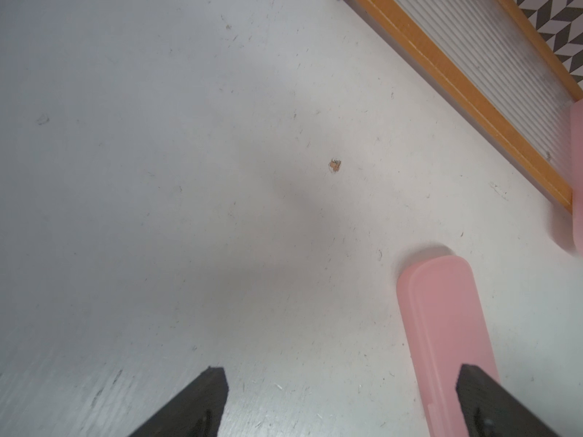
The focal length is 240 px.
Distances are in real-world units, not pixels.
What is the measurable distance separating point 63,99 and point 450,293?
0.300 m

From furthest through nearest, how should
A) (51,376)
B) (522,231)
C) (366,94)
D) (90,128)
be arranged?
(522,231), (366,94), (90,128), (51,376)

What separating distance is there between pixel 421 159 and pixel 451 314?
0.458 ft

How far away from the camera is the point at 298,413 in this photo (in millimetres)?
154

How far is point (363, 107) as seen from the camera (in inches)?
8.72

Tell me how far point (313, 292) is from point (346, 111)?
0.149 meters

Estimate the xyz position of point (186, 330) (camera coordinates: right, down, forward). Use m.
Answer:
(-0.059, 0.061, 0.148)

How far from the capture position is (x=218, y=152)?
0.177 metres

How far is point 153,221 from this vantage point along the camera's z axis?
158 mm

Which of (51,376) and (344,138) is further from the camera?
(344,138)

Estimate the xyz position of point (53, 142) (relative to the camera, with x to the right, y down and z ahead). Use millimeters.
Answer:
(-127, -38, 157)

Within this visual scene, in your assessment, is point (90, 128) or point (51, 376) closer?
point (51, 376)

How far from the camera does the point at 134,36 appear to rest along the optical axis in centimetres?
18.0

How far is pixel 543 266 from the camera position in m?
0.257

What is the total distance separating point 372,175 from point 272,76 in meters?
0.111

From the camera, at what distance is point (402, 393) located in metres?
0.177

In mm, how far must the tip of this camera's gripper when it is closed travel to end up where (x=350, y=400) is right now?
103

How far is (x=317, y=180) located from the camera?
0.194m

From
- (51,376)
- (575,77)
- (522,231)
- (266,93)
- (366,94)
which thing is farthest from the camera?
(575,77)

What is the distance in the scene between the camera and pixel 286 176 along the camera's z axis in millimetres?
187

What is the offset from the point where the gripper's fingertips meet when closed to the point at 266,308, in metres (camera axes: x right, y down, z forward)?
(-0.029, 0.000, 0.069)

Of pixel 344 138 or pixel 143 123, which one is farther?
pixel 344 138

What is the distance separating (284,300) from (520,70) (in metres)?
0.383

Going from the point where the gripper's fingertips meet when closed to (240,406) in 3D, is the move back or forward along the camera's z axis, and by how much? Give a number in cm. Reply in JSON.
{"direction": "forward", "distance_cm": 5.4}

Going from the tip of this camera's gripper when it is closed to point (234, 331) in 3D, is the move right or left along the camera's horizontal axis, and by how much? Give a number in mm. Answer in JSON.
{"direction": "left", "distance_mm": 48}

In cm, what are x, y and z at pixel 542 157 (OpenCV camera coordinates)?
(29.0, -6.8, 24.8)

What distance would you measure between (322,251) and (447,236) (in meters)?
0.138
